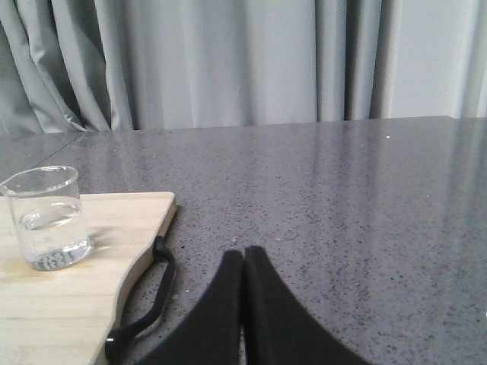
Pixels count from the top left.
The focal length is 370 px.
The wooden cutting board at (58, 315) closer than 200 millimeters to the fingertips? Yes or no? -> yes
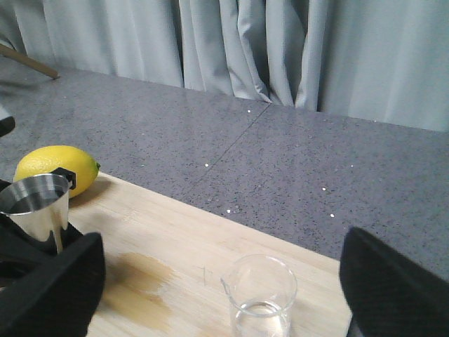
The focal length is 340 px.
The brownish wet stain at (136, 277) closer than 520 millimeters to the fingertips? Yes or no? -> yes
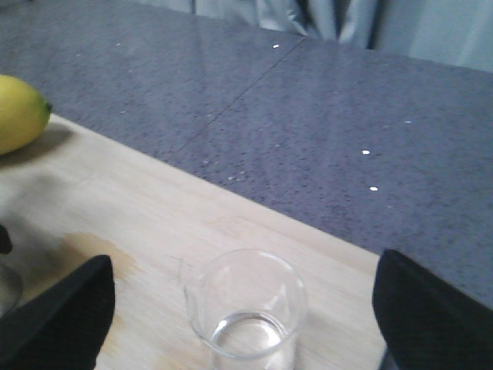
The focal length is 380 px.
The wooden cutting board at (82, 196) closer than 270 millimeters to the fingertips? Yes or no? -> yes
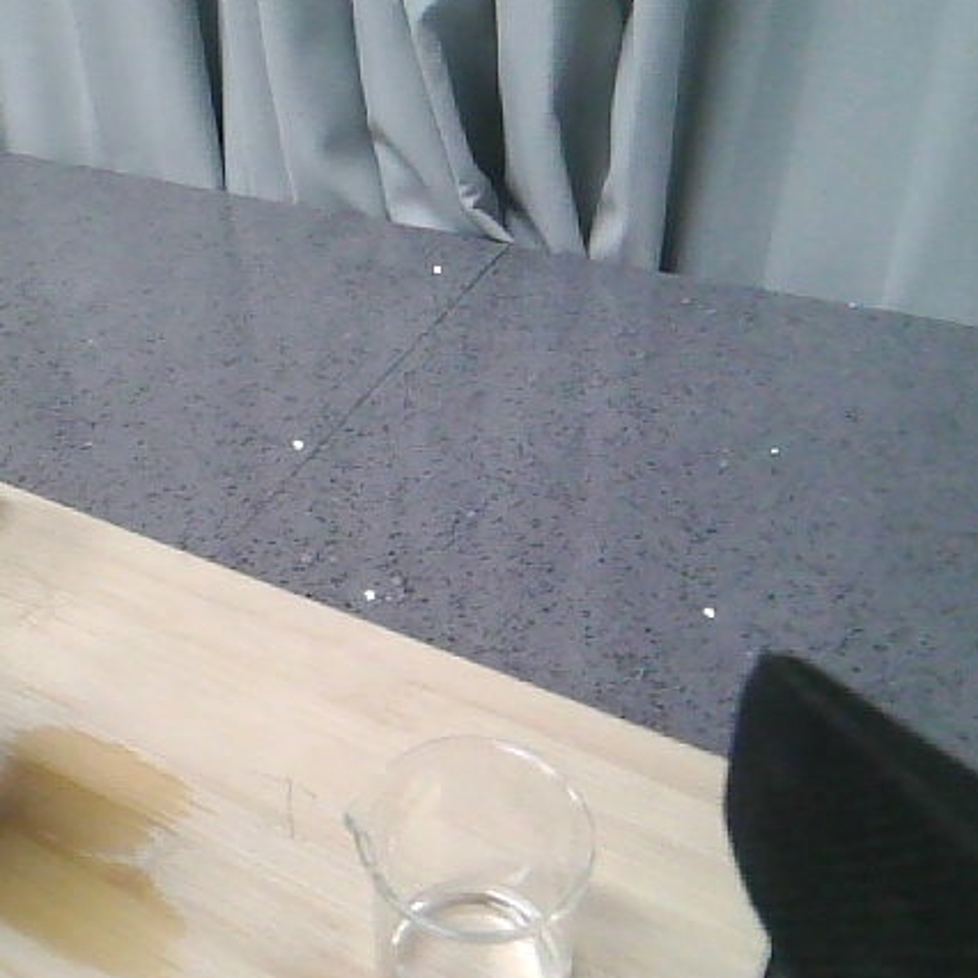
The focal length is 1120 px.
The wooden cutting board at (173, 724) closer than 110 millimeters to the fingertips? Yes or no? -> no
